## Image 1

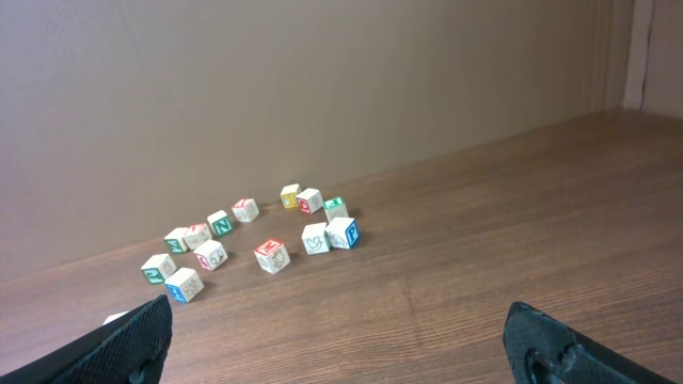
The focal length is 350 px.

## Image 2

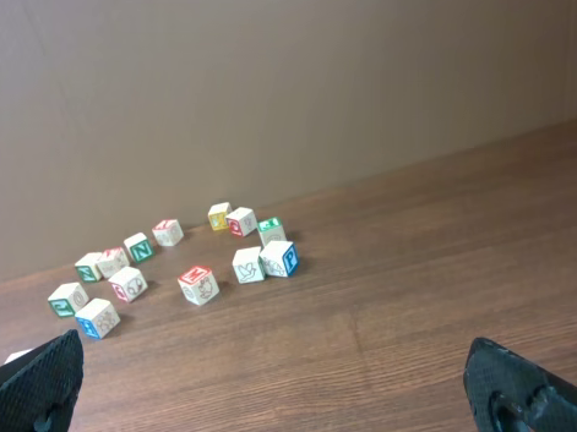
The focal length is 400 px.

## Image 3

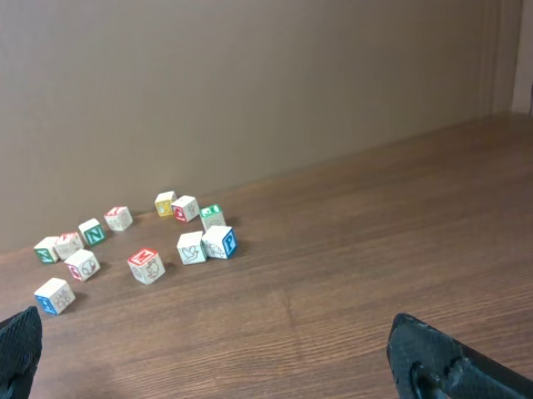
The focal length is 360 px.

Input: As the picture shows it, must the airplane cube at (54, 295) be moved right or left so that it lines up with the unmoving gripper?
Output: right
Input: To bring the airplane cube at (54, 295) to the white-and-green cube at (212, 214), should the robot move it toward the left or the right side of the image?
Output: right
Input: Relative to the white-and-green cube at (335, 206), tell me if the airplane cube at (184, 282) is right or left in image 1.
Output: left
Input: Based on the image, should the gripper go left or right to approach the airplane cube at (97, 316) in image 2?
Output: left
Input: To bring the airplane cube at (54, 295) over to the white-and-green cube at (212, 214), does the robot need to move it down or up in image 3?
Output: up
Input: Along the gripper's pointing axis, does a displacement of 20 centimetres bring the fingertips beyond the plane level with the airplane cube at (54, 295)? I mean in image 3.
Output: no
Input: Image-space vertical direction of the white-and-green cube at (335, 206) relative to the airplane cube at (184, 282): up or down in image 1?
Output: up
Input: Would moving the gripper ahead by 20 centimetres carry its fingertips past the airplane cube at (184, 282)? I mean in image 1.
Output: no
